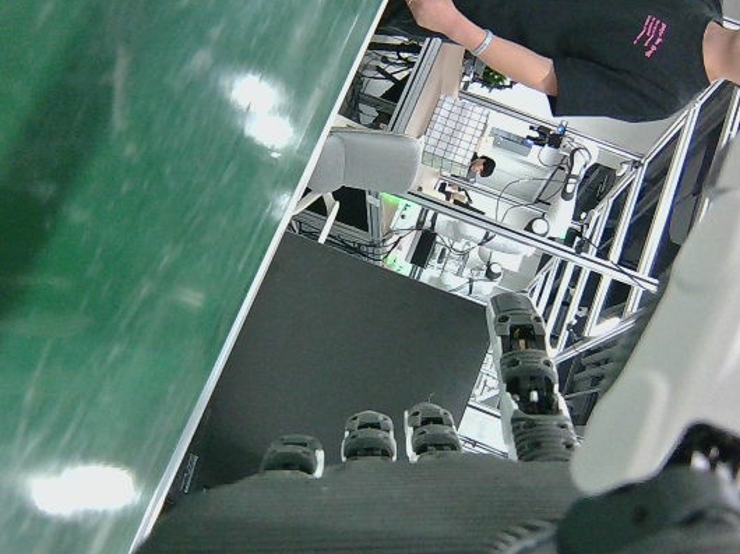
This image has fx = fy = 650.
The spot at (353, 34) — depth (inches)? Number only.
12.0
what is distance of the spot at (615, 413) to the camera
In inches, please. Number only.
3.0
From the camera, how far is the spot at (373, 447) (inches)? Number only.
8.0
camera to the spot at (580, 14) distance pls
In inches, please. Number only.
49.6
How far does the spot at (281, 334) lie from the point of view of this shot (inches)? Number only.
22.5
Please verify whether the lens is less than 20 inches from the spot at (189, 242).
Yep.
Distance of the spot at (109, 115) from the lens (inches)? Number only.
5.2
